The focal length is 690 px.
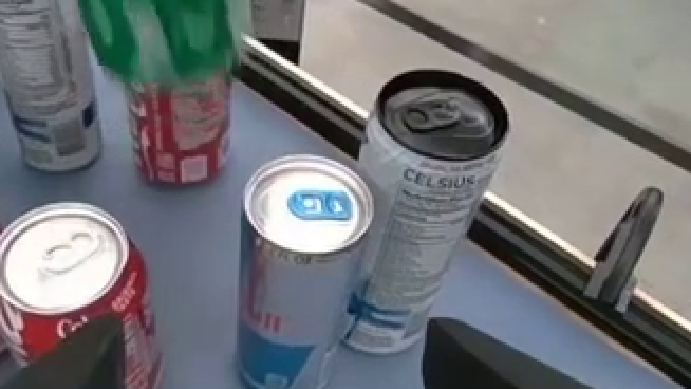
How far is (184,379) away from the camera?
35.7 cm

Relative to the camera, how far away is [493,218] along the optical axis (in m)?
0.454

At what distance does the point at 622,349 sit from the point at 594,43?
184.5 cm

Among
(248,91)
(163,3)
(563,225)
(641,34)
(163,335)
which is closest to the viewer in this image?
(163,3)

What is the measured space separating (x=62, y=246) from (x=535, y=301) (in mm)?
286

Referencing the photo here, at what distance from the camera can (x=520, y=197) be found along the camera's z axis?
1623 millimetres

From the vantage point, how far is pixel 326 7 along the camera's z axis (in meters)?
2.117

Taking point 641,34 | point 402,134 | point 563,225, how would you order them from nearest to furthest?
point 402,134 → point 563,225 → point 641,34

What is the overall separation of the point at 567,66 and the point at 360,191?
6.080 ft

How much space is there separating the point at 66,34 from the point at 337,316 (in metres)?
0.221

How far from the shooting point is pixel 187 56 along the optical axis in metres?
0.245

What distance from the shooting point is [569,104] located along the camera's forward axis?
73.83 inches

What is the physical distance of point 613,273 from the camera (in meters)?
0.412

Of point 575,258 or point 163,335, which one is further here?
point 575,258

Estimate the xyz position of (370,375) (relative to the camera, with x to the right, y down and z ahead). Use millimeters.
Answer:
(13, 99, 377)

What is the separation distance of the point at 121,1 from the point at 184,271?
0.210 m

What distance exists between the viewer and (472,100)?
298mm

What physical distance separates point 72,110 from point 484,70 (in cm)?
166.0

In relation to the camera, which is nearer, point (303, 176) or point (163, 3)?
point (163, 3)

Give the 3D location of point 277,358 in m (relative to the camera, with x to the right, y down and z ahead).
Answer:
(-0.032, 0.077, 0.318)

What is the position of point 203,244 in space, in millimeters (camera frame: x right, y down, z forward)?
(-89, 31, 421)

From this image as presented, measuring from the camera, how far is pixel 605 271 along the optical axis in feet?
1.361

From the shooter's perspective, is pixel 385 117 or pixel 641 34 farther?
pixel 641 34
